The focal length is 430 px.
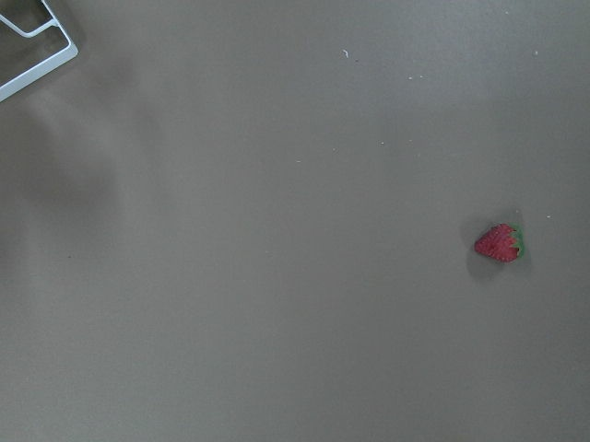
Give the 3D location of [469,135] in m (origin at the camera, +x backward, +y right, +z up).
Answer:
(-0.378, 0.153, 0.077)

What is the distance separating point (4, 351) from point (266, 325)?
20.5cm

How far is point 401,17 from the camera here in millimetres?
381

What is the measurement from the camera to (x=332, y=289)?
357mm

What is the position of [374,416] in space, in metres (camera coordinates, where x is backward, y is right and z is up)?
(-0.352, 0.065, -0.159)

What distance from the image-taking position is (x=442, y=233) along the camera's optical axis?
0.37 m

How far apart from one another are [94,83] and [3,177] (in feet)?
0.34

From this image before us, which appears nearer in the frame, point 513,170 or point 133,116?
point 133,116

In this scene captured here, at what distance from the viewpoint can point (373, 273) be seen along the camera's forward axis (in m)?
0.36

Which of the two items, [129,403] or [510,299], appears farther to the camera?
[510,299]

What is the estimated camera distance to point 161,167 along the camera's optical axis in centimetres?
35.3

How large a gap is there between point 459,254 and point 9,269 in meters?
0.37

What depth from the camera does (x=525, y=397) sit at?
36.3cm

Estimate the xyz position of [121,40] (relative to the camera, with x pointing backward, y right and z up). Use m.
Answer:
(-0.359, -0.146, 0.154)

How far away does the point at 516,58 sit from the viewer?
1.270 ft

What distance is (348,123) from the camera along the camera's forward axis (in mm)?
369

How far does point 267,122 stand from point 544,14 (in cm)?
27.6

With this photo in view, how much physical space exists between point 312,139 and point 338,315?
0.492ft

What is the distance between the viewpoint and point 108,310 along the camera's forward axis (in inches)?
13.43

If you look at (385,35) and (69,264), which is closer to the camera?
(69,264)

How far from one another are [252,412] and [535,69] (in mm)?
388
